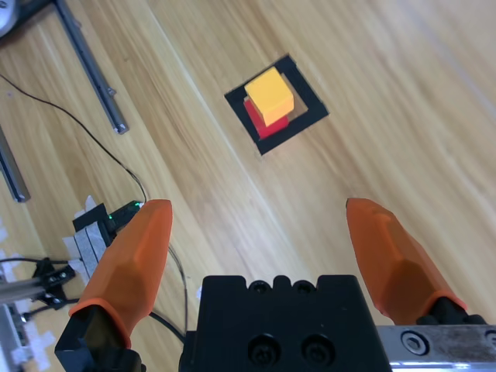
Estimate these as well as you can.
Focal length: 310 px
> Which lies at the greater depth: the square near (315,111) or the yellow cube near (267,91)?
square
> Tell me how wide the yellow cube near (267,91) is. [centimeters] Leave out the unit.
4.0
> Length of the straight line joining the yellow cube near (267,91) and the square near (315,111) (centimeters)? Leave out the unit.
9.5
